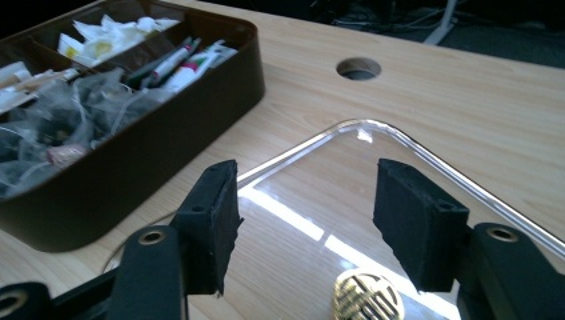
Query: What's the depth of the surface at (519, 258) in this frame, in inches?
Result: 2 in from the camera.
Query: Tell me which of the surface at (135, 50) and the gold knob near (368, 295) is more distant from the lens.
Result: The surface at (135, 50) is more distant.
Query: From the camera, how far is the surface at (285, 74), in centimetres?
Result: It's 33 cm away.
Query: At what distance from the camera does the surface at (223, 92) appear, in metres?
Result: Around 0.25 m.
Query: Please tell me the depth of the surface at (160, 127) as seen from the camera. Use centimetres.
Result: About 21 cm from the camera.
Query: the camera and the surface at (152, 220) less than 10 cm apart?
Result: no
